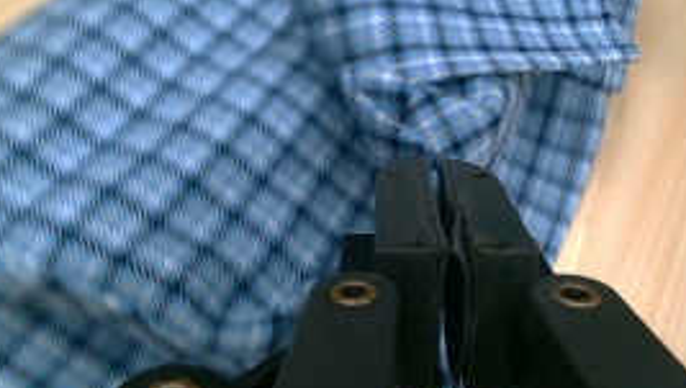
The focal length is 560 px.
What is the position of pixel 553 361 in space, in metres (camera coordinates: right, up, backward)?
(0.024, -0.019, -0.062)

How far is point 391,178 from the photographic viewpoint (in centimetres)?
10.0

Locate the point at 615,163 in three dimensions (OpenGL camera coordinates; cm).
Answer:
(8.1, 0.9, -16.0)

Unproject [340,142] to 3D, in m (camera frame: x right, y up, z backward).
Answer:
(0.000, 0.013, -0.143)

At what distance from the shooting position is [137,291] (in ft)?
0.345

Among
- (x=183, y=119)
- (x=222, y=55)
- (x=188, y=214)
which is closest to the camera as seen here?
(x=188, y=214)

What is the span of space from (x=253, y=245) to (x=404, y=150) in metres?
0.039

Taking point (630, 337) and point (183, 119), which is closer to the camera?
point (630, 337)

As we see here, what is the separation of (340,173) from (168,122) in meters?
0.045

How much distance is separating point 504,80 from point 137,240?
9.2cm

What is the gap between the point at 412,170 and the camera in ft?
0.343

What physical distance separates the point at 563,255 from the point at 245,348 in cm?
8.5

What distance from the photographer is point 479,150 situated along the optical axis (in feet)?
0.431

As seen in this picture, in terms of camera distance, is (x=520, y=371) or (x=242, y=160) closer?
(x=520, y=371)

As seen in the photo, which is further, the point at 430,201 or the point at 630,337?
the point at 430,201

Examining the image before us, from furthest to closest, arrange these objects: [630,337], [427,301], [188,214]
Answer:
[188,214] > [427,301] > [630,337]

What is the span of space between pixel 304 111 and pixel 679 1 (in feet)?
0.503

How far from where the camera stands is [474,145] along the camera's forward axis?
0.130 meters

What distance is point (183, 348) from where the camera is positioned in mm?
106

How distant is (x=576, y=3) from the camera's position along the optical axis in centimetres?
15.0

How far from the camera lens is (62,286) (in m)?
0.106

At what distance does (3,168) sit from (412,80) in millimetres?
101

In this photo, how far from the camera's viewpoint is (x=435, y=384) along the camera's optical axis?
0.081m
